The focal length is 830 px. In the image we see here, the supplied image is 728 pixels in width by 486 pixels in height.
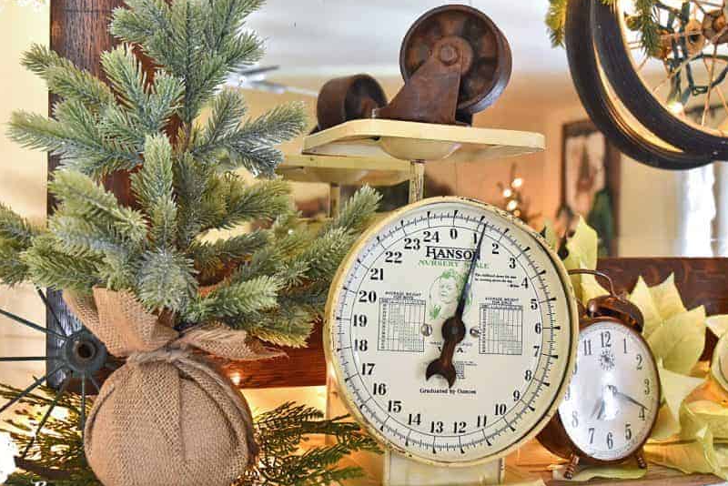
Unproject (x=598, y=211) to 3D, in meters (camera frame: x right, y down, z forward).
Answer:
(0.38, -0.05, 1.34)

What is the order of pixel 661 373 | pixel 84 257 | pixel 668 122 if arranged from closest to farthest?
pixel 84 257
pixel 661 373
pixel 668 122

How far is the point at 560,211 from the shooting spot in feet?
4.32

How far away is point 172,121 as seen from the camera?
109cm

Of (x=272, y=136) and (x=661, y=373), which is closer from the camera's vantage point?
(x=272, y=136)

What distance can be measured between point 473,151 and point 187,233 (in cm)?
37

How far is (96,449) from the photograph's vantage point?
0.83 metres

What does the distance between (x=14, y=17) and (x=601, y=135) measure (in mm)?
892

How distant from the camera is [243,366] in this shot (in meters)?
1.18

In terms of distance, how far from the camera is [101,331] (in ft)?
2.73

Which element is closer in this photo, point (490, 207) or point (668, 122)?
point (490, 207)

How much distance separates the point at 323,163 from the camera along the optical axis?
45.3 inches

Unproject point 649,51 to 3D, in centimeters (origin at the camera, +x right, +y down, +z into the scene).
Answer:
(46, -31, 133)

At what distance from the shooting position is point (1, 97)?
3.52ft

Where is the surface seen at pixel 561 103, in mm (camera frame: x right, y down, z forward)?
(318, -225, 1333)

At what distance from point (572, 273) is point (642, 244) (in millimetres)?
310

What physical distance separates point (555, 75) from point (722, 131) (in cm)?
31

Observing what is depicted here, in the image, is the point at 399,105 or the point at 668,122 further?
the point at 668,122

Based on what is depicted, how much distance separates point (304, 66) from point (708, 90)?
2.33 feet

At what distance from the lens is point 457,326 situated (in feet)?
2.95

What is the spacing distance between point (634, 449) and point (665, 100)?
24.8 inches

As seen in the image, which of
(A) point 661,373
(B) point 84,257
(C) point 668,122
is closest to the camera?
(B) point 84,257

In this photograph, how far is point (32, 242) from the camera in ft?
2.77
